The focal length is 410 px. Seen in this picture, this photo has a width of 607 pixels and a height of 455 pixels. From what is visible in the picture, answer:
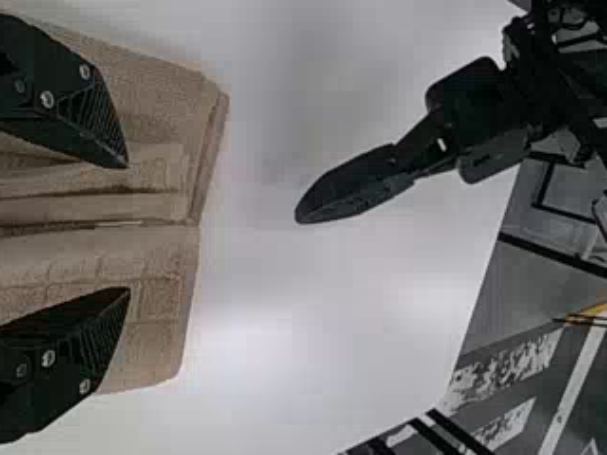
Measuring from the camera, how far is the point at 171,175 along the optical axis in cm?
26.9

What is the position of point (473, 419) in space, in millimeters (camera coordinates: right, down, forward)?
(1293, 1476, 3231)

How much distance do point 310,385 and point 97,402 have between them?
0.242m

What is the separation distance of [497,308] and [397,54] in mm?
2759

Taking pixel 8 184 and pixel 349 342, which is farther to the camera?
pixel 349 342

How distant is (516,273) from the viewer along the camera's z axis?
9.183 feet

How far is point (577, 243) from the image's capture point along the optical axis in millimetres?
3282

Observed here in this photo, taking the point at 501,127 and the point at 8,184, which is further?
the point at 501,127

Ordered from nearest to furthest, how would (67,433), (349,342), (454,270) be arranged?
(67,433)
(349,342)
(454,270)

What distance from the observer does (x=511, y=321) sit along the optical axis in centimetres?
303.2

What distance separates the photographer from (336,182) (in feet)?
1.026

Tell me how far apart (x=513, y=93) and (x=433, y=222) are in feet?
0.951

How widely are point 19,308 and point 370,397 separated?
18.44 inches

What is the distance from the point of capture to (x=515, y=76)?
265mm

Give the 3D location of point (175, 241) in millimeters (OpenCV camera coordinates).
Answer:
(-87, 10, 275)

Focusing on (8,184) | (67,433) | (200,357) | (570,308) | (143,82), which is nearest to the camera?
(8,184)

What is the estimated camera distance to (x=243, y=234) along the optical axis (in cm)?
36.3

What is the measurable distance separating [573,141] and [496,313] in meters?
2.856

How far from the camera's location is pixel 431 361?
0.646 m

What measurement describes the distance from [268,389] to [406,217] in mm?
253

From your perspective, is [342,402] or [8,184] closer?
[8,184]

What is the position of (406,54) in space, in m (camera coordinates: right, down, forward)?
(0.102, -0.173, 0.416)

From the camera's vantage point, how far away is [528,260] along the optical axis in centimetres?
284.1
